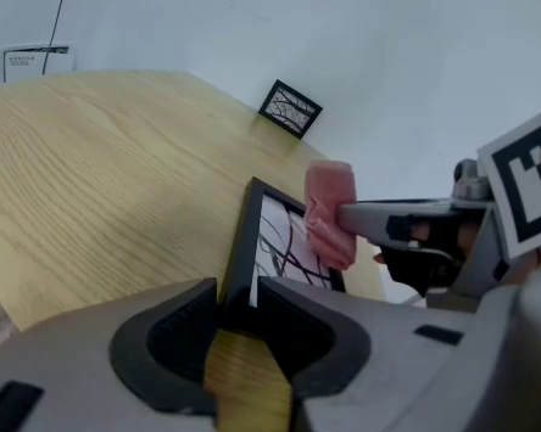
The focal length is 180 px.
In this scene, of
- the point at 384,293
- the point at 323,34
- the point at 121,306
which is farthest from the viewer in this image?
the point at 323,34

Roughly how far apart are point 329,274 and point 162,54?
73.5cm

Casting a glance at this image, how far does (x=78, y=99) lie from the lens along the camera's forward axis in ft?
0.411

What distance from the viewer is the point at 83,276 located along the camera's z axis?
0.070 metres

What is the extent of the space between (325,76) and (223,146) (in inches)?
15.13

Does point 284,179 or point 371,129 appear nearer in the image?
point 284,179

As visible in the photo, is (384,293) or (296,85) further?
(296,85)

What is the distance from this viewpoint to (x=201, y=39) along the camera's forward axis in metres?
0.365

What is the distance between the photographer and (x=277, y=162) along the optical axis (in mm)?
311

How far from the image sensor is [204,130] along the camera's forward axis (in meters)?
0.244

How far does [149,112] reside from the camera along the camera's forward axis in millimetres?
195

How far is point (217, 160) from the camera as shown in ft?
0.701

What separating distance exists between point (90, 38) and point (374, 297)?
117.5 centimetres

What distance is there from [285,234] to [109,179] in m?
0.166

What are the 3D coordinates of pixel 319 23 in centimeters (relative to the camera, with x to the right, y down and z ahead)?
(15.5, -47.6, 32.1)

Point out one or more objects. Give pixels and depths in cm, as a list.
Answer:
- pink cloth [330, 208]: 18.6 cm

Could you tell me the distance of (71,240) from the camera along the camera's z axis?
7.3 cm

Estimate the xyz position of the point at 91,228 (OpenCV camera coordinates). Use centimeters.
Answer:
(-11.2, 1.3, 8.6)
